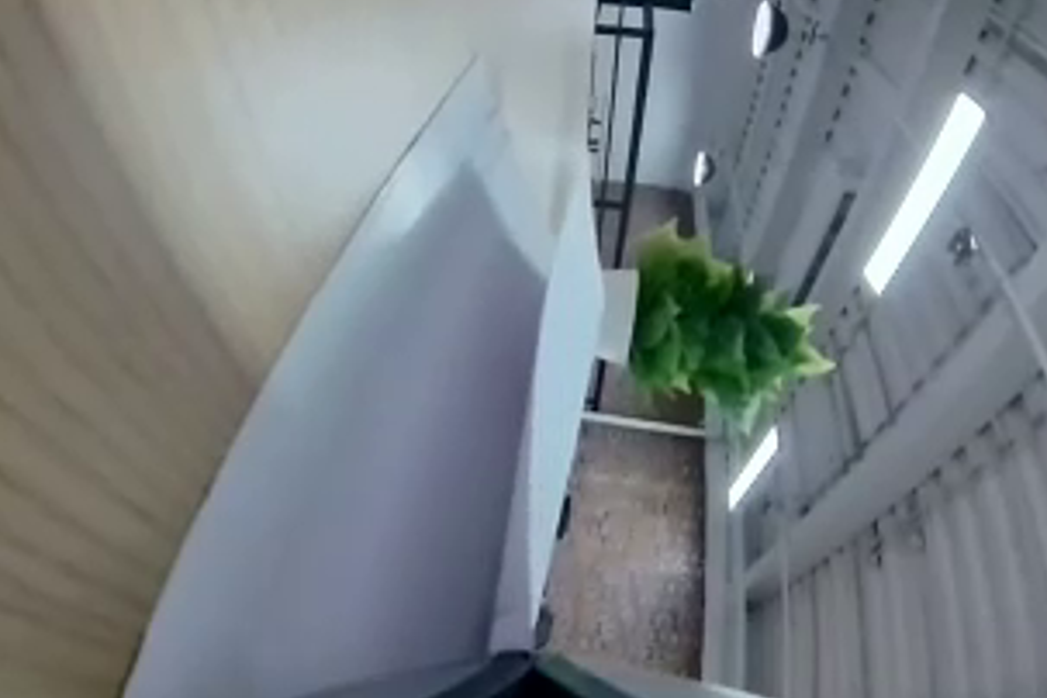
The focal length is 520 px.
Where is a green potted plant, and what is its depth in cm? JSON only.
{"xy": [713, 329], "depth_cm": 51.5}
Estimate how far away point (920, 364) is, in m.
2.879
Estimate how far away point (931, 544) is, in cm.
254.8
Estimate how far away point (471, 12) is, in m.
0.173
